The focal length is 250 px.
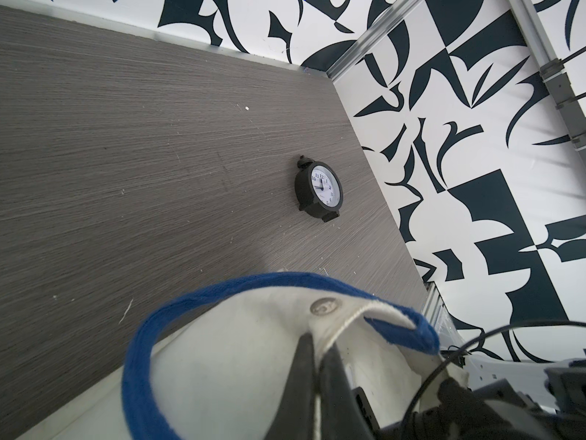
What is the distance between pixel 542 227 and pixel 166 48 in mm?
879

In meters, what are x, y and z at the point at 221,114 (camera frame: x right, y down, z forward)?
(-0.121, -0.169, 0.428)

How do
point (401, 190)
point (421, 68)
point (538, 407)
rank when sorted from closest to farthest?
1. point (538, 407)
2. point (421, 68)
3. point (401, 190)

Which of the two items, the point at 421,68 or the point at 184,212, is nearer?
the point at 184,212

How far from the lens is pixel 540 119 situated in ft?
1.685

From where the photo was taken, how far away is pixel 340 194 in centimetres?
51.1

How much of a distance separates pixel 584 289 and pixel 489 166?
0.350 metres

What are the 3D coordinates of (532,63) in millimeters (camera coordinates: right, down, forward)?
(536, -327, 497)

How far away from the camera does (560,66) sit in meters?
0.453

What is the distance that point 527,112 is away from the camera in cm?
52.5

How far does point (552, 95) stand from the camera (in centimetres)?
47.5

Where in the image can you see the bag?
(243, 361)

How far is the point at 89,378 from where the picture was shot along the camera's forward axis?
0.784ft

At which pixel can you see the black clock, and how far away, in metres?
[319, 190], 0.473 metres

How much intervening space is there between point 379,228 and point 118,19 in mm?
653

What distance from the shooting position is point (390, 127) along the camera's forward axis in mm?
736

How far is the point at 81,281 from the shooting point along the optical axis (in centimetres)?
25.5

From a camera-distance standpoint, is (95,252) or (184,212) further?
(184,212)

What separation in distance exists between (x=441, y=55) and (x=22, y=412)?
0.896m
